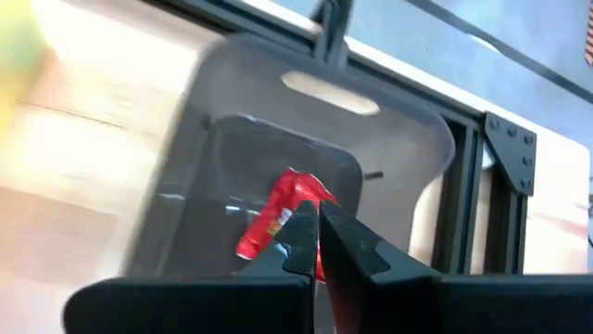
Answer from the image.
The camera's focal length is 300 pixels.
Work out how far pixel (563, 242) is from the camera's viewpoint. No need to be exact. Say it as you would aloud. Answer: twenty-eight centimetres
How far is pixel (571, 57) from pixel (382, 173)? No need to be exact. Say it as you would aloud. Answer: two hundred thirty centimetres
Please compute the straight-line distance between pixel (563, 242) and pixel (132, 253). No need to be exact. Say it as you would aloud. Answer: thirty-six centimetres
